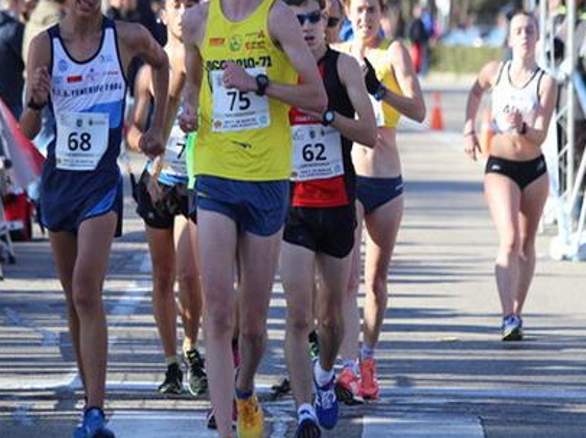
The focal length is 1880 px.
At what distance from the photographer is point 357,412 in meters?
8.60

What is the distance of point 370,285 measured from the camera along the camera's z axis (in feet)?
30.7

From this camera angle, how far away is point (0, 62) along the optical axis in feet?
53.0

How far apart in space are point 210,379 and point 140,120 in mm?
1913

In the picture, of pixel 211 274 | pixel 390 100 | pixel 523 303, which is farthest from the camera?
pixel 523 303

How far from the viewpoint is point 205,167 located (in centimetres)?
739

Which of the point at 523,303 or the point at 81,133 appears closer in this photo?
the point at 81,133

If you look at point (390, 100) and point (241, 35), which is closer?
point (241, 35)

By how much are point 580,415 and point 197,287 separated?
198 centimetres

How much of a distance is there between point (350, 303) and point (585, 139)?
8813 millimetres

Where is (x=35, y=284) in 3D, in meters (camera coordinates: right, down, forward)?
(-1.80, 0.46, 13.09)

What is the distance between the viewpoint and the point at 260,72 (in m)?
7.34

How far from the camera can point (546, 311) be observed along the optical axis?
1187cm

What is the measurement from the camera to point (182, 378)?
9177 mm

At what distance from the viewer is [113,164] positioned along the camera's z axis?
779 cm

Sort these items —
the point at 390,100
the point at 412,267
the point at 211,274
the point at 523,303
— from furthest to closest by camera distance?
the point at 412,267, the point at 523,303, the point at 390,100, the point at 211,274

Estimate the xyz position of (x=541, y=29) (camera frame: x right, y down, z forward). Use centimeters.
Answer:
(220, -168, 1656)

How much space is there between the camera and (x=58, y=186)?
306 inches

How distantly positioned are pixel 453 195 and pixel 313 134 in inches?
483

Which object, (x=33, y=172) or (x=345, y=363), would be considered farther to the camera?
(x=33, y=172)

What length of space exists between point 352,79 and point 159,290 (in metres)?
1.72

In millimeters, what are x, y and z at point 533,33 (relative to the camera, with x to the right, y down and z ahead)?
(1407, -1086, 10965)

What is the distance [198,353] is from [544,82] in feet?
9.62
